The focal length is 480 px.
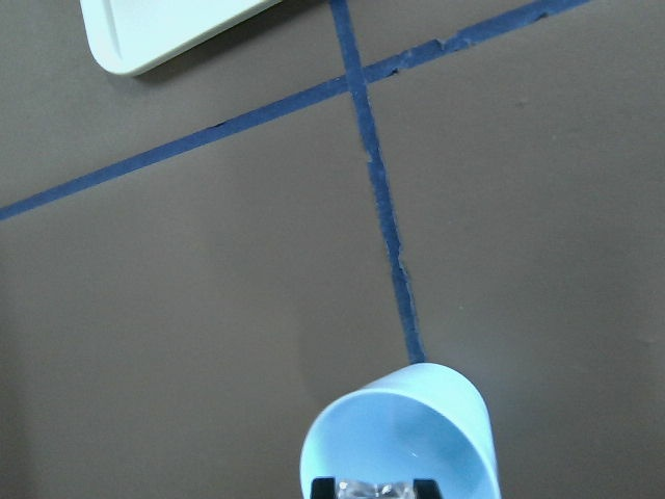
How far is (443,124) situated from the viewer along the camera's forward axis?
251 mm

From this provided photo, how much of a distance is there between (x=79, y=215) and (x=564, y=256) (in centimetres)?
32.4

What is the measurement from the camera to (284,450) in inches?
11.53

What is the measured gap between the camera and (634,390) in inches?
8.72

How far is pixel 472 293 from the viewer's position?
24.8 centimetres

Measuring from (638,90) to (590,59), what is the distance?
26 mm

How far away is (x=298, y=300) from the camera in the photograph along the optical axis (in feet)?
0.94

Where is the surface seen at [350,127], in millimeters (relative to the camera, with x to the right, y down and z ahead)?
(9, -68, 271)

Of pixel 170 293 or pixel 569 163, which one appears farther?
pixel 170 293

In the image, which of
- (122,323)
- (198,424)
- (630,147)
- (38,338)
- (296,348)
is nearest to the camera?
(630,147)

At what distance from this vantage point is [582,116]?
226mm

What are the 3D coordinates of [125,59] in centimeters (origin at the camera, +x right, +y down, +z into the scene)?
(-14.3, -12.9, 32.8)

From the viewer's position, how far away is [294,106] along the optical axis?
28.4 cm

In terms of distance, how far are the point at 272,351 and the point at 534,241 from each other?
162 millimetres

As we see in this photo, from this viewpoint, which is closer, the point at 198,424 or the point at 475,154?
the point at 475,154

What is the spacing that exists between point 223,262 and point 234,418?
10.0 cm

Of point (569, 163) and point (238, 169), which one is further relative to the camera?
point (238, 169)

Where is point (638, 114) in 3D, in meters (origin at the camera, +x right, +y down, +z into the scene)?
(0.139, -0.061, 0.218)

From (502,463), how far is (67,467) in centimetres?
32.0

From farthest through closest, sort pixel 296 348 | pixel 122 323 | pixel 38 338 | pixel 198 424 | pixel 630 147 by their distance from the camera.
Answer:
pixel 38 338 > pixel 122 323 > pixel 198 424 > pixel 296 348 > pixel 630 147

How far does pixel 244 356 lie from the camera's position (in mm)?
302

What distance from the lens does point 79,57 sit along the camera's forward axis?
350mm

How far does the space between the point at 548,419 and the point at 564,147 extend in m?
0.13
